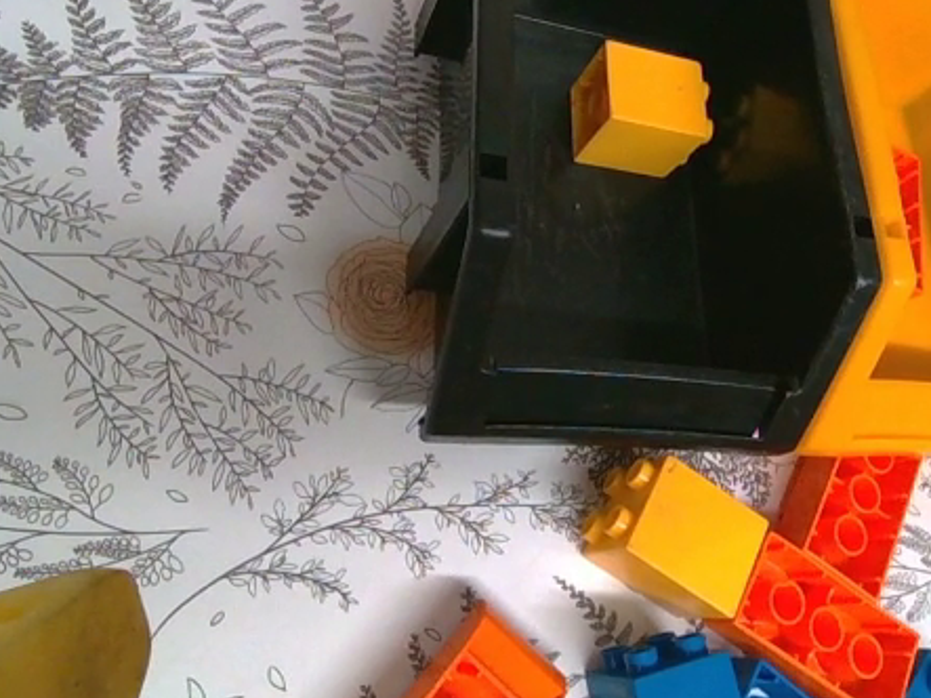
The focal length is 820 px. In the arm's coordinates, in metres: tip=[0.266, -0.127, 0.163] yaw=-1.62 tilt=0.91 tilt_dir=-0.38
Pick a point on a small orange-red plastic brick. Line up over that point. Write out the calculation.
Small orange-red plastic brick: at (824, 631)
Spot straight below the gripper: (337, 626)
Gap right in the picture: about 0.148 m
Gap up in the picture: about -0.003 m
Picture right, in the arm's axes = (cos(yaw), sin(yaw)) = (cos(-1.62), sin(-1.62)) = (-0.049, -0.999)
Picture up, in the arm's axes = (-sin(yaw), cos(yaw)) = (0.999, -0.049)
Move = gap right * picture right + gap up * picture up = 0.148 * (-0.049, -0.999) + (-0.003) * (0.999, -0.049) = (-0.010, -0.148) m
Goal = tip + move = (0.266, -0.127) + (-0.010, -0.148) = (0.256, -0.275) m
Length of the move = sqrt((-0.010)^2 + (-0.148)^2) = 0.148 m
Lined up before moving (within 0.02 m)? 0.148 >= 0.02, so no
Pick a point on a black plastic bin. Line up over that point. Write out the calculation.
Black plastic bin: at (684, 310)
Spot straight below the gripper: (337, 626)
Gap right in the picture: about 0.114 m
Gap up in the picture: about 0.106 m
Picture right, in the arm's axes = (cos(yaw), sin(yaw)) = (cos(-1.62), sin(-1.62)) = (-0.049, -0.999)
Picture up, in the arm's axes = (-sin(yaw), cos(yaw)) = (0.999, -0.049)
Move = gap right * picture right + gap up * picture up = 0.114 * (-0.049, -0.999) + 0.106 * (0.999, -0.049) = (0.100, -0.119) m
Goal = tip + move = (0.266, -0.127) + (0.100, -0.119) = (0.366, -0.246) m
Length of the move = sqrt(0.100^2 + (-0.119)^2) = 0.155 m
Lined up before moving (within 0.02 m)? 0.155 >= 0.02, so no
